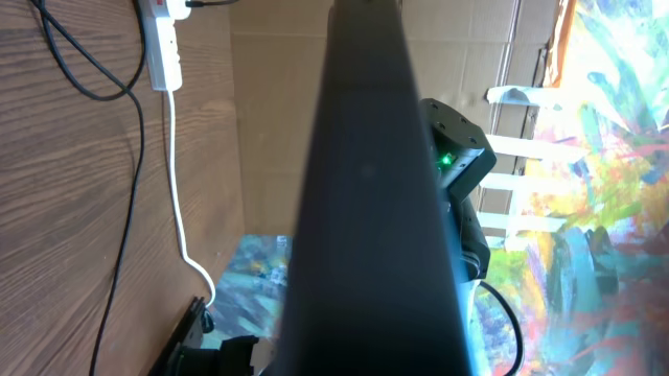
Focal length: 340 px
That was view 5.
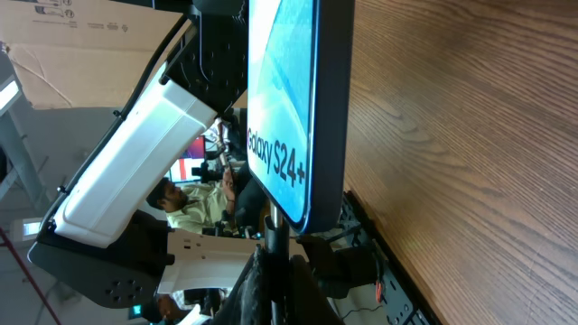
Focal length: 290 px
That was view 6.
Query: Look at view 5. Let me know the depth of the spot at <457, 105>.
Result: About 973 mm
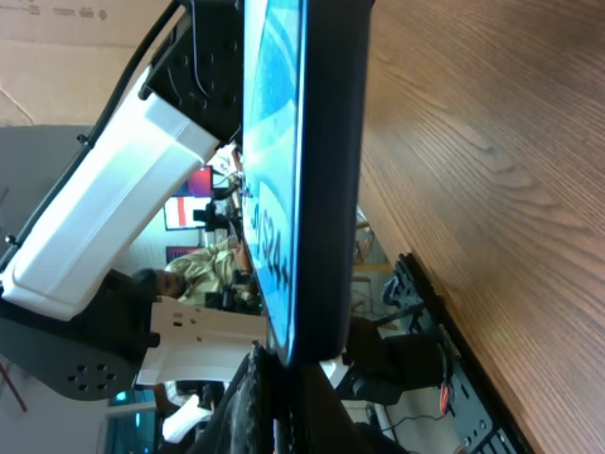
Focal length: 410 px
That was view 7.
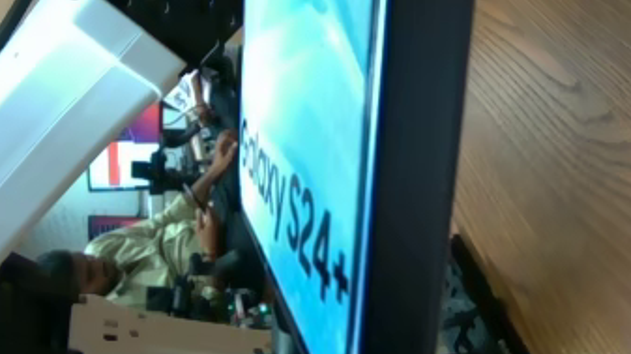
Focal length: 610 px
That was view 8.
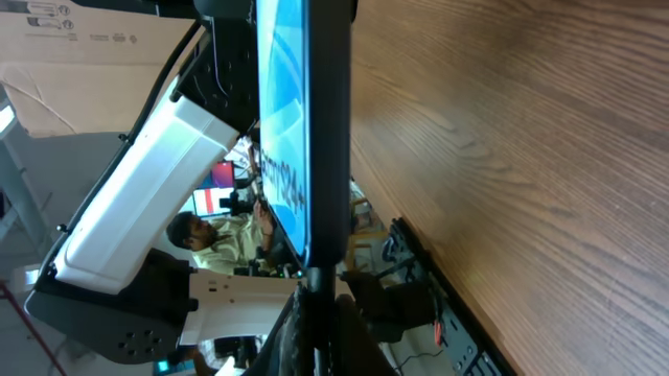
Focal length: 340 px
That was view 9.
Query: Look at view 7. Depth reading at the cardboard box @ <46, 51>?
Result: About 718 mm
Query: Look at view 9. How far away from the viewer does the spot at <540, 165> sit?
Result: About 335 mm
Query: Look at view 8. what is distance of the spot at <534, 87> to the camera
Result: About 481 mm
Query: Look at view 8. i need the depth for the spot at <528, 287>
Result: About 492 mm
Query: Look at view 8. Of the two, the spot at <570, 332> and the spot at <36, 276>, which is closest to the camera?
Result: The spot at <36, 276>
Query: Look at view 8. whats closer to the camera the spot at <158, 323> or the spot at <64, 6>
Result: The spot at <64, 6>
